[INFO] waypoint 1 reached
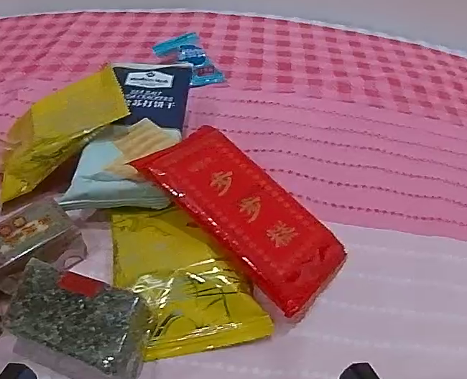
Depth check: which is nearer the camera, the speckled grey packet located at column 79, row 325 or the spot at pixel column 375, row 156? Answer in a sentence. The speckled grey packet located at column 79, row 325 is nearer.
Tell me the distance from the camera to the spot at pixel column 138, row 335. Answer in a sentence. The depth is 17.2 cm.
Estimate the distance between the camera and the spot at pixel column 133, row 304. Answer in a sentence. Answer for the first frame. Its depth is about 17.1 cm.
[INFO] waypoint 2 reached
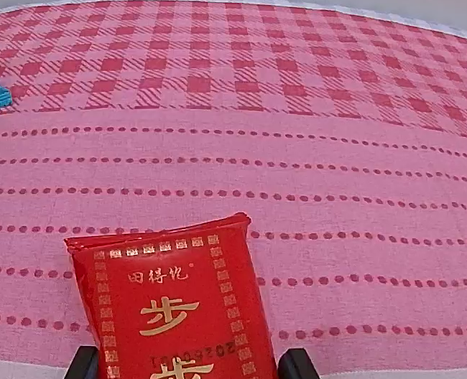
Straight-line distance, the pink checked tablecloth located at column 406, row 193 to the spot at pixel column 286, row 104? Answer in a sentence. That's roughly 7.7 cm.
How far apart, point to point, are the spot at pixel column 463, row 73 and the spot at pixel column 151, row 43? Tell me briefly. ~22.3 cm
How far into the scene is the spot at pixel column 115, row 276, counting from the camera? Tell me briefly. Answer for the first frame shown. 20.7 cm from the camera.
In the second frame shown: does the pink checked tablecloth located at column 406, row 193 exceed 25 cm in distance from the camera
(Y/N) N
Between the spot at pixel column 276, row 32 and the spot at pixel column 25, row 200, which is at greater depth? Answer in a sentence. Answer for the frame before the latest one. The spot at pixel column 276, row 32, it's more distant.
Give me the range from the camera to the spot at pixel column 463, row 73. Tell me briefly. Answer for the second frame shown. Estimated at 29.1 cm.
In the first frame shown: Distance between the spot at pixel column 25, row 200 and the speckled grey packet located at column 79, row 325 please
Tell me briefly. Around 12.0 cm, point to point.
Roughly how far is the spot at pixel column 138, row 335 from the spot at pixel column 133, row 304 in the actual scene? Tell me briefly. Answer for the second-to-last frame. Roughly 1.4 cm in a straight line.
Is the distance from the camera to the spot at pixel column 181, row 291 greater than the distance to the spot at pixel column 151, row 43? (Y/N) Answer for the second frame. N
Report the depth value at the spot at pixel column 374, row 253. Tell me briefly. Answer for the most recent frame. 15.9 cm, roughly.
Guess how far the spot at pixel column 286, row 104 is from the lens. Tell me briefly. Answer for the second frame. About 22.5 cm.
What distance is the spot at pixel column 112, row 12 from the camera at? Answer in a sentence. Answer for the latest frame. The depth is 31.1 cm.
